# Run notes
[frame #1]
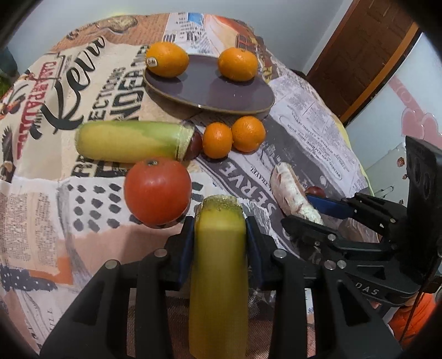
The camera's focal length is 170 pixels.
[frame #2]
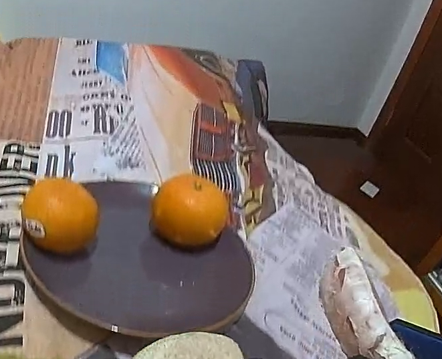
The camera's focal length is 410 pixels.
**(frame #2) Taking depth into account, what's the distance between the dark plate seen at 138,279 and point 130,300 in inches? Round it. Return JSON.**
{"result_in": 1}

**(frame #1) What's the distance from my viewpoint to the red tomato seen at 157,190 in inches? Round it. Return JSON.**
{"result_in": 4}

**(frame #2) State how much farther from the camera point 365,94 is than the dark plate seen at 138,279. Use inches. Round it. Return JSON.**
{"result_in": 76}

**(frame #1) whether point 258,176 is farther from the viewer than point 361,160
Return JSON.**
{"result": false}

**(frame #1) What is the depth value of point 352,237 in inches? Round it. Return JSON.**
{"result_in": 7}

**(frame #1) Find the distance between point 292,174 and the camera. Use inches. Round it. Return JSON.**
{"result_in": 6}

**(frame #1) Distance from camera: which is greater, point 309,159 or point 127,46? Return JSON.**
{"result": "point 127,46"}

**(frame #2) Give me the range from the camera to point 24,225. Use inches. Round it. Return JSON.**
{"result_in": 11}

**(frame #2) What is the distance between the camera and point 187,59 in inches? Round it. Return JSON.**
{"result_in": 26}

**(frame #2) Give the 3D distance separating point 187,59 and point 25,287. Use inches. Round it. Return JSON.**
{"result_in": 20}

